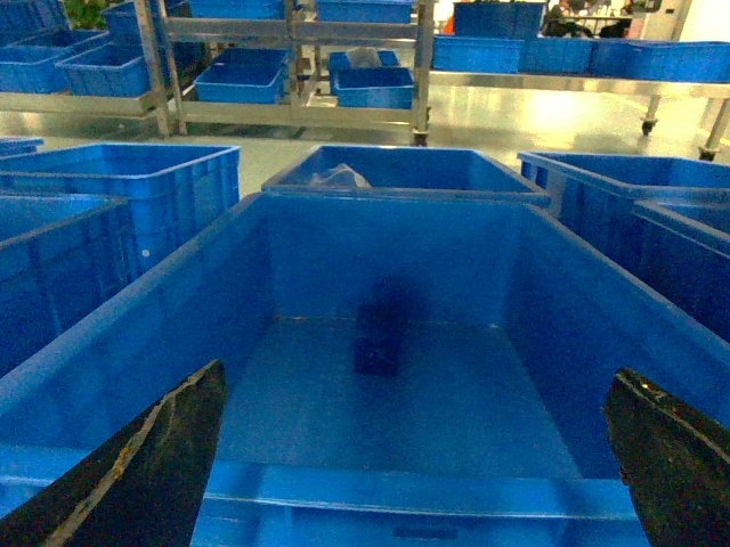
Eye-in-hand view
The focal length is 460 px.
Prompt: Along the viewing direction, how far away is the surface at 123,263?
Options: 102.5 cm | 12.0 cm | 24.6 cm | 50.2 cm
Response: 50.2 cm

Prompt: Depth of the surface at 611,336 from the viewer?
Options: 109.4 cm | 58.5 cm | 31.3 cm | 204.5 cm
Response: 31.3 cm

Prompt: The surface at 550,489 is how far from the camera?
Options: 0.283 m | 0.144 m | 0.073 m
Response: 0.144 m

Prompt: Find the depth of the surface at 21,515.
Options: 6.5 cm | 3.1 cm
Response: 6.5 cm

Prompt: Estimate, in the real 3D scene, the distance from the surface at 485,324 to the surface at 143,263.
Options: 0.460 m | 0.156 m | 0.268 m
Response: 0.460 m

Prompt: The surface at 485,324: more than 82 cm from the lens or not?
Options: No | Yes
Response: No

